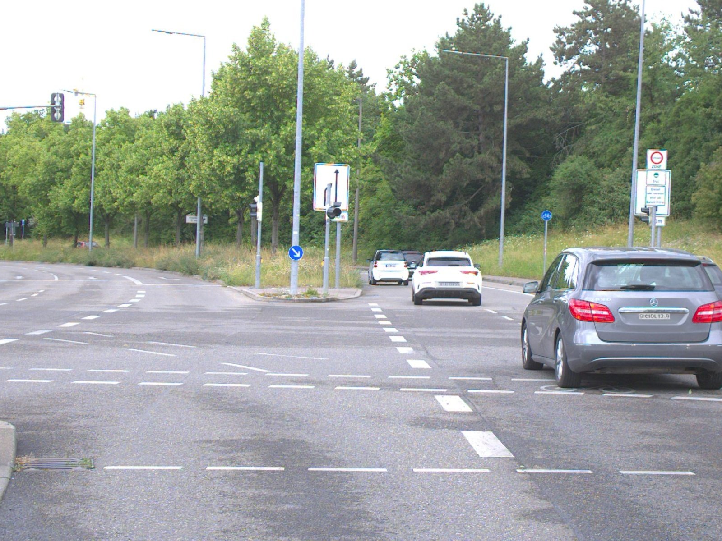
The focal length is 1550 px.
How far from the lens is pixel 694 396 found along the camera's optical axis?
16072mm

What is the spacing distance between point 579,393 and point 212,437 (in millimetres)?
5441

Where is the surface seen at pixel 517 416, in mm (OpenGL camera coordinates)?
(1386, -1291, -13722)

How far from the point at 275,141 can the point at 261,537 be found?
5399cm

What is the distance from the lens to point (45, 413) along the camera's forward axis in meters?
13.3

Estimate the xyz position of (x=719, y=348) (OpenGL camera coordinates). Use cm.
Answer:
(360, -78, -1550)

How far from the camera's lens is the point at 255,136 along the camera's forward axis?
6177 cm

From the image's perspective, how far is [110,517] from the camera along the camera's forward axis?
8557mm

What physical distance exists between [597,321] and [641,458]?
452 centimetres

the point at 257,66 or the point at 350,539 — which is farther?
the point at 257,66

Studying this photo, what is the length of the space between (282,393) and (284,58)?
47.5m

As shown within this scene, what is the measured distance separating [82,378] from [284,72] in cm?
4622

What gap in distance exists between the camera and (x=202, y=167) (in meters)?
76.7

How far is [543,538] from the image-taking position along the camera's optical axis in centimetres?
809

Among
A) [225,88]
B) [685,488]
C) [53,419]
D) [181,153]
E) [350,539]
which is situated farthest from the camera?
[181,153]

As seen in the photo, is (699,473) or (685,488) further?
(699,473)

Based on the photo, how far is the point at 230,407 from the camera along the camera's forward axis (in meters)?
14.1

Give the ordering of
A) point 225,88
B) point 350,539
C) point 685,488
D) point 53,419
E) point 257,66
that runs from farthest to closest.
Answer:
1. point 225,88
2. point 257,66
3. point 53,419
4. point 685,488
5. point 350,539

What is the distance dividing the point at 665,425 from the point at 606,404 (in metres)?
1.79

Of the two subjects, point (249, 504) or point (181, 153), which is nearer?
point (249, 504)

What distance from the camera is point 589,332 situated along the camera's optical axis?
15.7m

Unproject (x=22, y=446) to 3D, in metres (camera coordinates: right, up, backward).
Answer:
(-2.34, -1.21, -10.69)

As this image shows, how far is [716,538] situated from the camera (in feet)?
26.5
